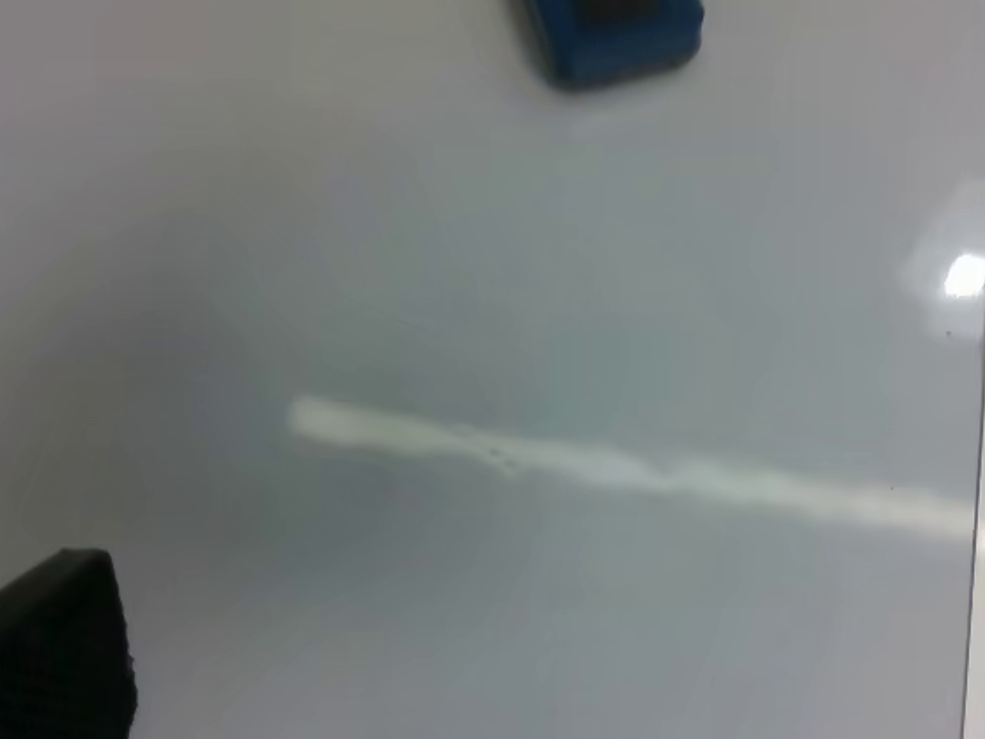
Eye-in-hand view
How far in the gripper's pointing direction does the whiteboard at [512, 303] lie beyond the fingertips (meters)? Just the number.
Answer:
0.234
Align with the whiteboard at [512, 303]: left or right?
Answer:
left
